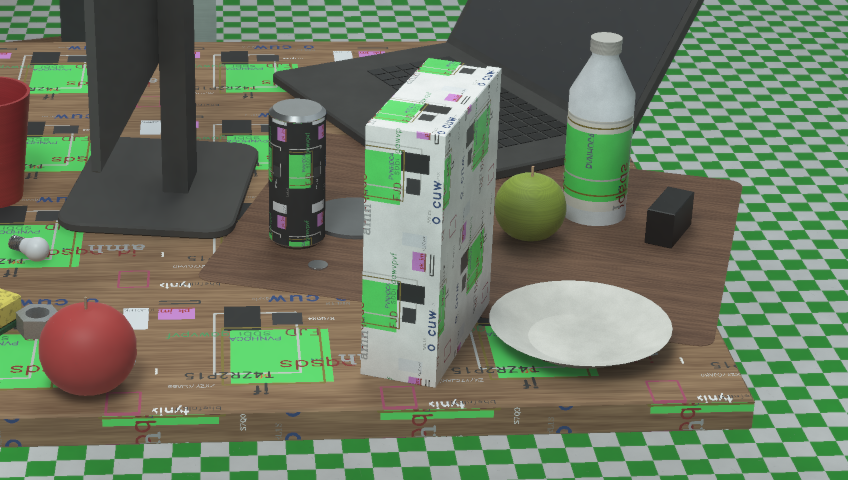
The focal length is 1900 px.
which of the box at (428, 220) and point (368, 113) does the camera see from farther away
point (368, 113)
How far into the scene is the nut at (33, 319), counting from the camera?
1.60m
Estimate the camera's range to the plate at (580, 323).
1.66m
